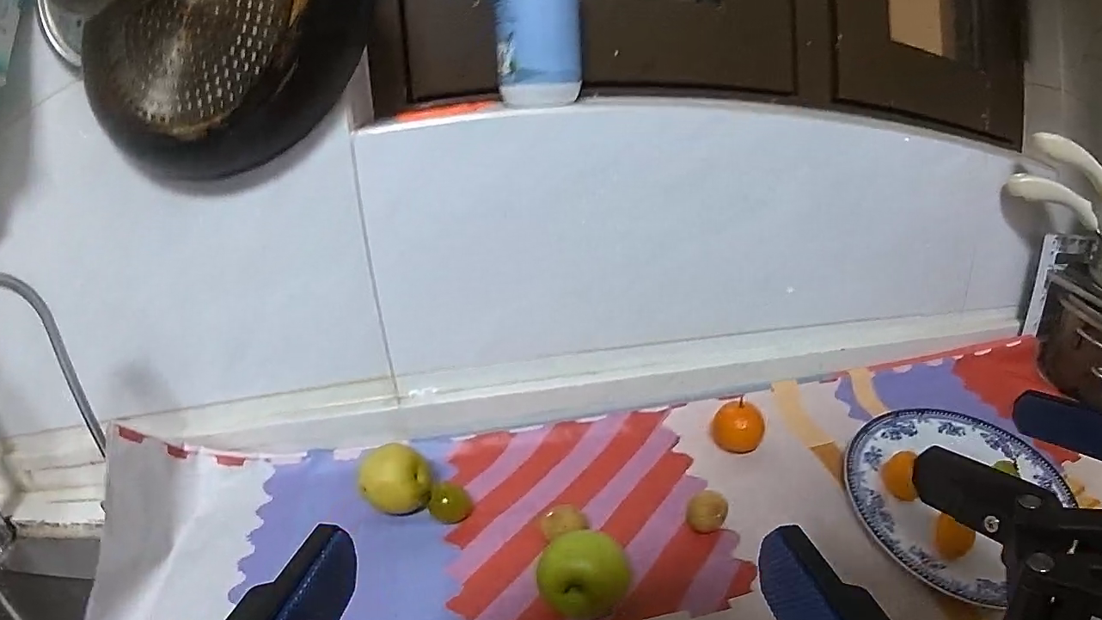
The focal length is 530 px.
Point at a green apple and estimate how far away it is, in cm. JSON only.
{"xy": [583, 571], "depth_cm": 25.1}
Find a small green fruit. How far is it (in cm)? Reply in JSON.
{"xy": [449, 502], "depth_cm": 33.1}
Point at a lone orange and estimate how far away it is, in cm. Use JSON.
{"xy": [737, 425], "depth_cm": 37.3}
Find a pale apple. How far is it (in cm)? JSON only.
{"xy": [394, 479], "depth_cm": 32.7}
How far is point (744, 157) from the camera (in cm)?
35.1
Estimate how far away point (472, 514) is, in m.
0.347
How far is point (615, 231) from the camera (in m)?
0.367
